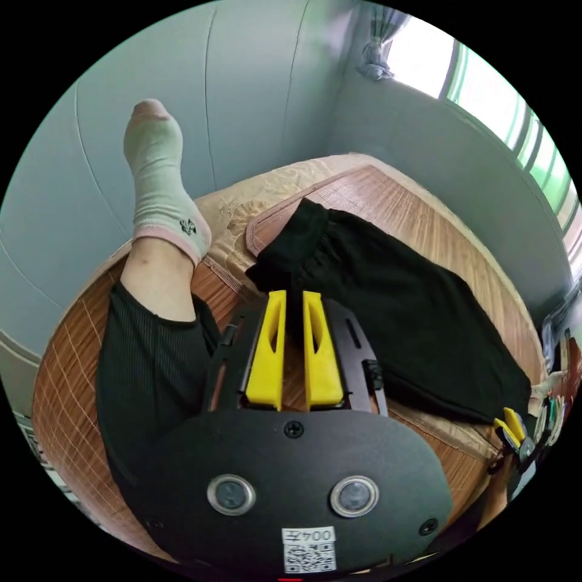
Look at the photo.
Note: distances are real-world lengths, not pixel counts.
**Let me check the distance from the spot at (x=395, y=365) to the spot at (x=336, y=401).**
I get 0.196 meters.

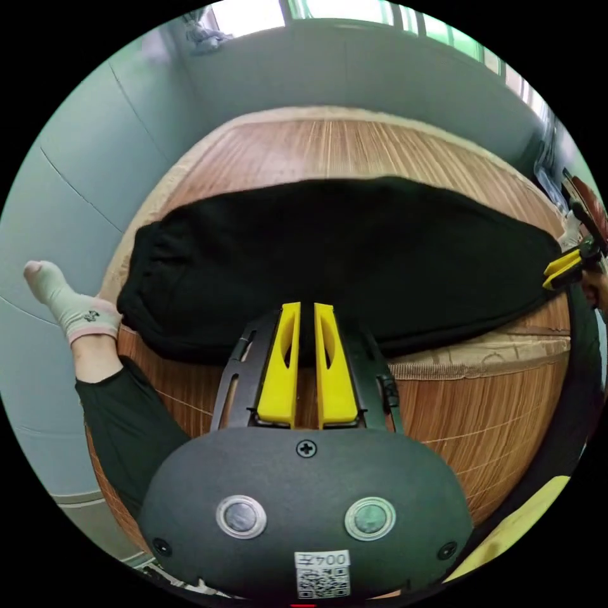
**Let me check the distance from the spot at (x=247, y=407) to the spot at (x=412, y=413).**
I get 0.209 meters.

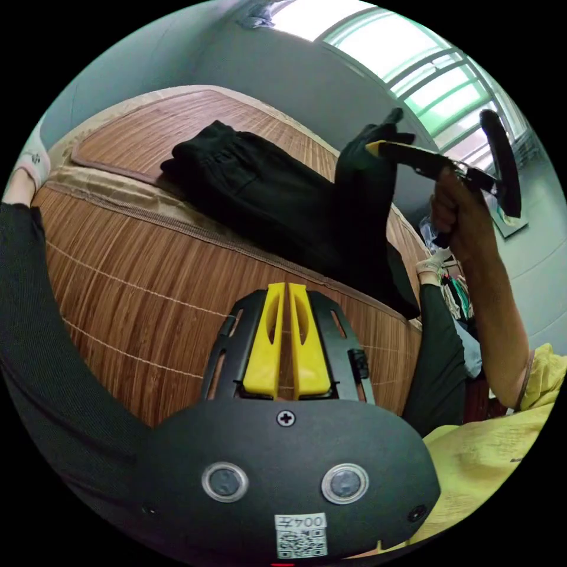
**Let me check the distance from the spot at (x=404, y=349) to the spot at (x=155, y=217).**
I get 0.602 meters.

